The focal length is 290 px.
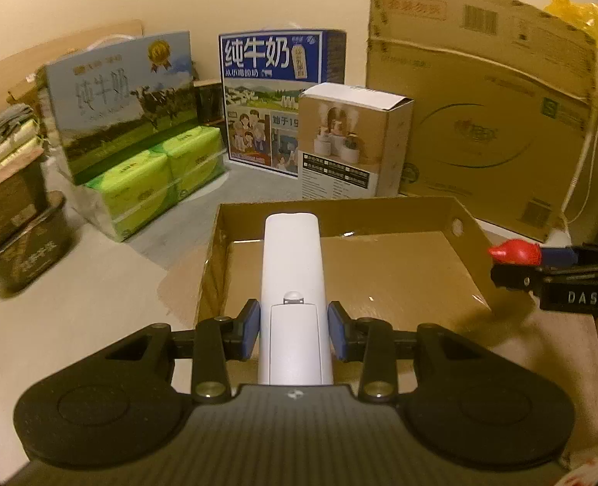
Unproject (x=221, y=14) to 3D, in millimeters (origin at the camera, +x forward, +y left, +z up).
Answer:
(1000, 363, 1076)

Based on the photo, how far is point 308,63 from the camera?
15.48 inches

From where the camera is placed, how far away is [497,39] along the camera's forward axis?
265 millimetres

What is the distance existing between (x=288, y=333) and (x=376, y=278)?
0.235 metres

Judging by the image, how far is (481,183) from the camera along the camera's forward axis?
412 mm

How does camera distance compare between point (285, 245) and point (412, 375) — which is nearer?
point (285, 245)

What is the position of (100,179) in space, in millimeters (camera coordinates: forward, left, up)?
(353, 302, 96)

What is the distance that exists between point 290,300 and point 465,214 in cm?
32.1

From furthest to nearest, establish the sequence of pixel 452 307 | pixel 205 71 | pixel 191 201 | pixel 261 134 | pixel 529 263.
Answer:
pixel 205 71
pixel 261 134
pixel 191 201
pixel 452 307
pixel 529 263

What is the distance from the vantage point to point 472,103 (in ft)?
1.133

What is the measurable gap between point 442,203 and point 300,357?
0.350 m

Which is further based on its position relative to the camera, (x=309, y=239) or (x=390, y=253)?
(x=390, y=253)

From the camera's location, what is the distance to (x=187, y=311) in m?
0.301

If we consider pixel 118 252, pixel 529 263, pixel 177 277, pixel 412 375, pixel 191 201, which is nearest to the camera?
pixel 529 263

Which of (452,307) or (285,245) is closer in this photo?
(285,245)

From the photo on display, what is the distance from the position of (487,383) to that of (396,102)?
0.359m

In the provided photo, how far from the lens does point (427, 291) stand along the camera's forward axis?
0.326 m

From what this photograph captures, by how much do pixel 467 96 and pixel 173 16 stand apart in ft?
5.104

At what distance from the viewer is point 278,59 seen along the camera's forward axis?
0.411 metres

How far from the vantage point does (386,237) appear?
402 mm

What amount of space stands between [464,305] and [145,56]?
1.940ft

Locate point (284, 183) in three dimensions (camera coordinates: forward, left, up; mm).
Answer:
(523, 27, 110)

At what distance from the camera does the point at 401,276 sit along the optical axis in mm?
346
